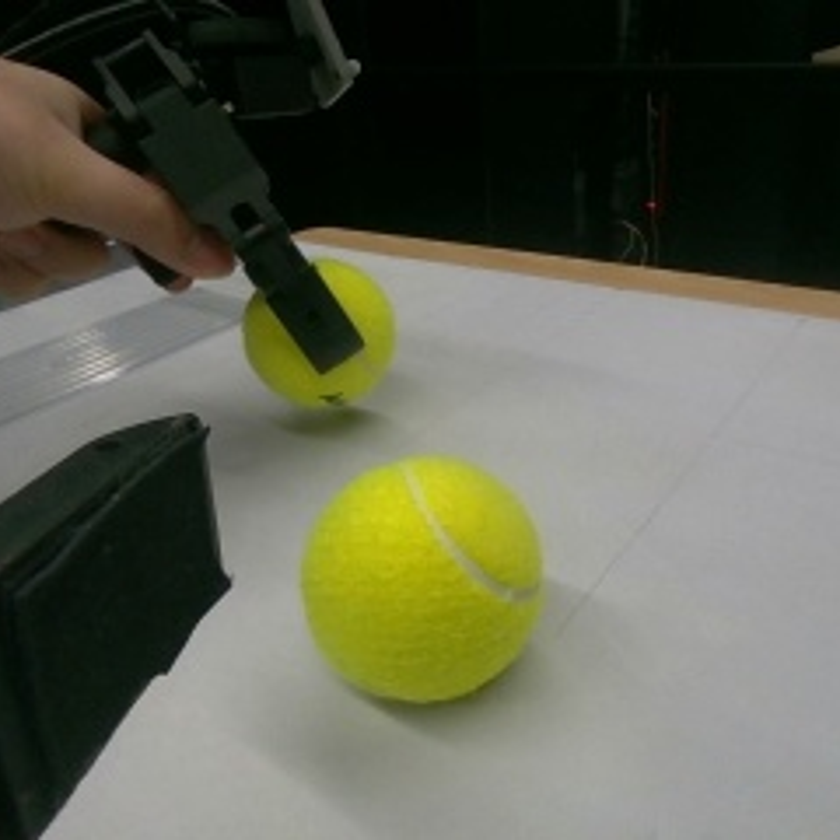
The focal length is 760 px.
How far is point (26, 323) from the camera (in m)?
0.382
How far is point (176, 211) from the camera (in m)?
0.264
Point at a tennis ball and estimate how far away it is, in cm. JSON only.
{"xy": [425, 596], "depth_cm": 18.1}
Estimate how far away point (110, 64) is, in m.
0.248
